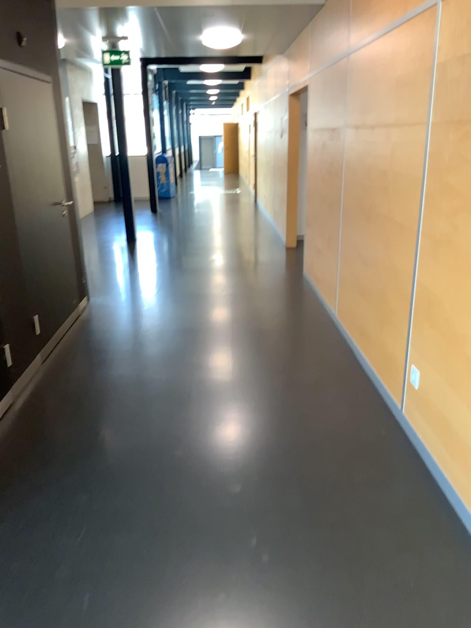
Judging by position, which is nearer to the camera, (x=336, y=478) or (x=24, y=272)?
(x=336, y=478)

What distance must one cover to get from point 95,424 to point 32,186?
168 cm

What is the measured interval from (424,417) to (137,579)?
1.48 m

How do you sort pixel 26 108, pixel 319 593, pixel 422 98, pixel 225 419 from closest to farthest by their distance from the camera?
pixel 319 593 → pixel 422 98 → pixel 225 419 → pixel 26 108

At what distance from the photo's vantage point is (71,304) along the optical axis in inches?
177

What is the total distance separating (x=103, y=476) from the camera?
2.50 metres

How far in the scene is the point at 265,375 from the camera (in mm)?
3551

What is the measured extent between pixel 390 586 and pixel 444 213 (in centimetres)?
150

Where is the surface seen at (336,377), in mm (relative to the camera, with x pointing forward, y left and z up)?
(3496, -684, -476)

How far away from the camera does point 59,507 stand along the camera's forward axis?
90.4 inches

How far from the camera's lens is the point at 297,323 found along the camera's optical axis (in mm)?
4516

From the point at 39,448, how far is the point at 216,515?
1090 millimetres

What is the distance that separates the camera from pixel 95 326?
4504 millimetres

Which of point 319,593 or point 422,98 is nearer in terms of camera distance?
point 319,593

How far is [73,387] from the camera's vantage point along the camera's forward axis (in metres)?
3.42

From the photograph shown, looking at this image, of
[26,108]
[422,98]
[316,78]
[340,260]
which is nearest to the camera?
[422,98]

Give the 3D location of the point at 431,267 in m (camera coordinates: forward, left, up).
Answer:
(2.41, -0.92, 0.18)

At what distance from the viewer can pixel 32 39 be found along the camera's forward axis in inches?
148

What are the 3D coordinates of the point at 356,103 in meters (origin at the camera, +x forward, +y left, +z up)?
(3.56, -0.83, 1.40)

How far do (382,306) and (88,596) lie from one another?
84.3 inches

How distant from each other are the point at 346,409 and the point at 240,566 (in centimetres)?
134

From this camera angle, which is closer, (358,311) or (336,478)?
(336,478)

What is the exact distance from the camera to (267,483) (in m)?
2.43
